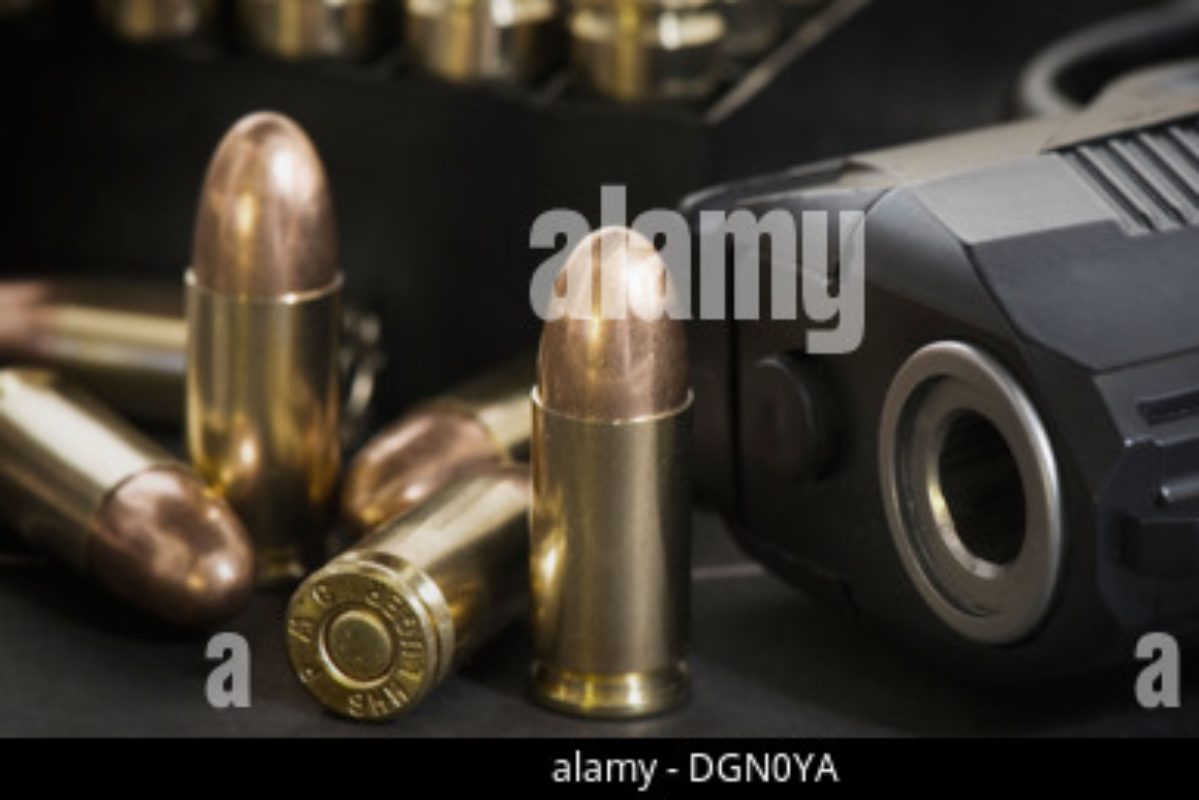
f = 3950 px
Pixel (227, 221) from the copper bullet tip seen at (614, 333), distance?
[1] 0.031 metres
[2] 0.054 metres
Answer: 1
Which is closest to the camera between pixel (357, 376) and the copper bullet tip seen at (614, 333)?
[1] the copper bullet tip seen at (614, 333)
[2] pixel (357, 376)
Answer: 1
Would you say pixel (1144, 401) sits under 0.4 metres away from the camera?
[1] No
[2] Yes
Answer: 2
